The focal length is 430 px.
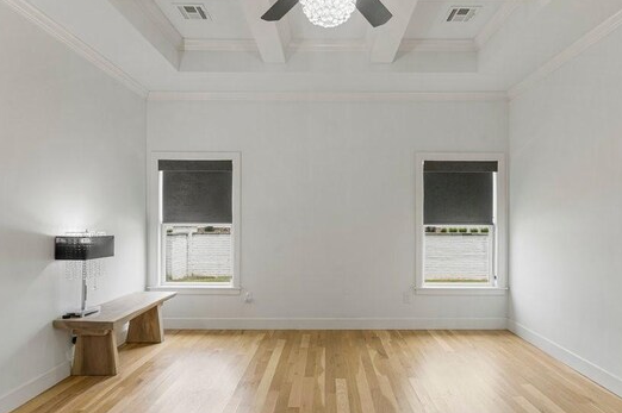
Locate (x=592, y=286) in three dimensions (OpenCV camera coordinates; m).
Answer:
(2.48, 0.70, 3.62)

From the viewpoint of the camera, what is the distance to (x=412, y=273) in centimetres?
536

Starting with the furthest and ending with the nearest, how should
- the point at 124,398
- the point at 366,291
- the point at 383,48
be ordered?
the point at 366,291 > the point at 383,48 > the point at 124,398

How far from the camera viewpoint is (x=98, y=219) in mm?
4398

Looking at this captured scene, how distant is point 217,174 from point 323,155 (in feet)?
4.55

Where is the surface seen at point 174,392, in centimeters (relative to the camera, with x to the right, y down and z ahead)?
(-109, 150, 345)

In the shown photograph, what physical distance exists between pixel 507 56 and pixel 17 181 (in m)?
4.48

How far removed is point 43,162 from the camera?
358 cm

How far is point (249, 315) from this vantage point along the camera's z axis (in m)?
5.42

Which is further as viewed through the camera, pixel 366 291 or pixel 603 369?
pixel 366 291

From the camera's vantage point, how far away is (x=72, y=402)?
3284 mm

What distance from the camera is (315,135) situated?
5.49 meters

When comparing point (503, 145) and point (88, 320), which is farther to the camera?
point (503, 145)

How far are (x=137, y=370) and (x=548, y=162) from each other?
458 cm

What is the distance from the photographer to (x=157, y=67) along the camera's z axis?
472 centimetres

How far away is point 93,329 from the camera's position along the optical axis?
12.1 feet

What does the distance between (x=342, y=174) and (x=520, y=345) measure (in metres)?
2.87

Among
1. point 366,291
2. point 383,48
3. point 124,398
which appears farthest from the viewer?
point 366,291

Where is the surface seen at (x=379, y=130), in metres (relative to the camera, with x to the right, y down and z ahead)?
(0.88, -0.97, 5.46)

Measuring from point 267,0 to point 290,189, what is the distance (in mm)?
2448

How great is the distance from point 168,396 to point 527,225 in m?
4.15

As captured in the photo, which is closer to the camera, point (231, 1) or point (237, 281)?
point (231, 1)

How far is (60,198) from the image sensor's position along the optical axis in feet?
12.4
